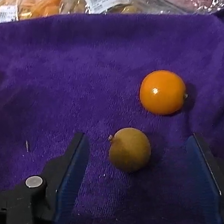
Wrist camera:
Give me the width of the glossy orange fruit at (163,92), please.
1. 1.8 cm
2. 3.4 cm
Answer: 2
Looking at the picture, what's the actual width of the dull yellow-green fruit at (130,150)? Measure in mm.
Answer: 25 mm.
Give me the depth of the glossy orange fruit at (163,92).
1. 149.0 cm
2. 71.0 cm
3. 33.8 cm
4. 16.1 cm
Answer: 4
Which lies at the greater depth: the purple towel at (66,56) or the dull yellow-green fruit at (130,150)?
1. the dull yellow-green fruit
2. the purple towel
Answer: 2
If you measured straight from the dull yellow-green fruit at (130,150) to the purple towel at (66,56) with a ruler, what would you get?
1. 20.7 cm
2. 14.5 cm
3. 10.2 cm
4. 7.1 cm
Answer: 2
